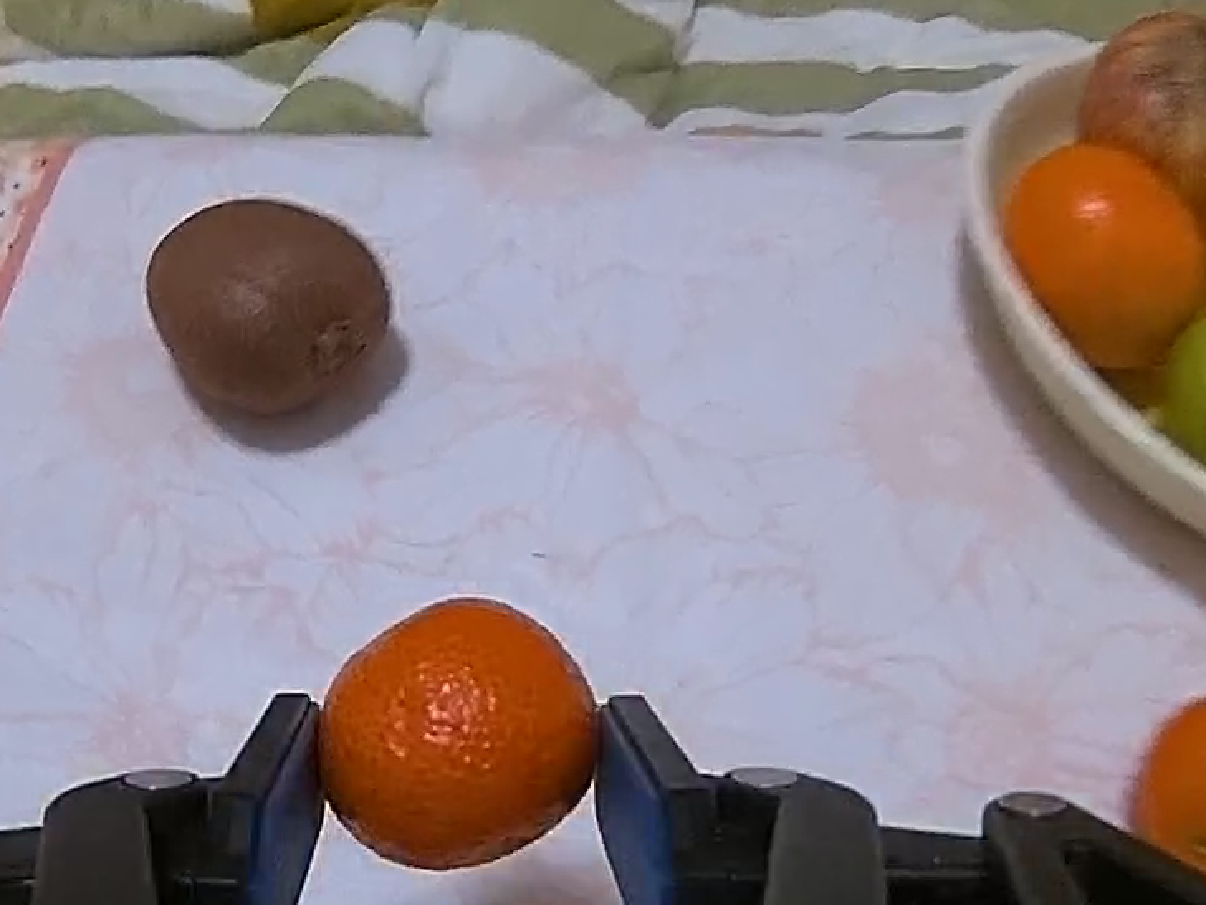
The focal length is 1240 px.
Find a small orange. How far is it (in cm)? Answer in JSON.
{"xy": [455, 725], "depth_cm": 12.6}
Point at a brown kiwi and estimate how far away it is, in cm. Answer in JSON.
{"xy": [263, 298], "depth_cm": 27.2}
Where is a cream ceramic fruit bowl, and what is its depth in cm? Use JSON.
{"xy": [1026, 113], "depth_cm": 32.1}
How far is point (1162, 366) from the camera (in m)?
0.27
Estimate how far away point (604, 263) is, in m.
0.32
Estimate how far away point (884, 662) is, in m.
0.25
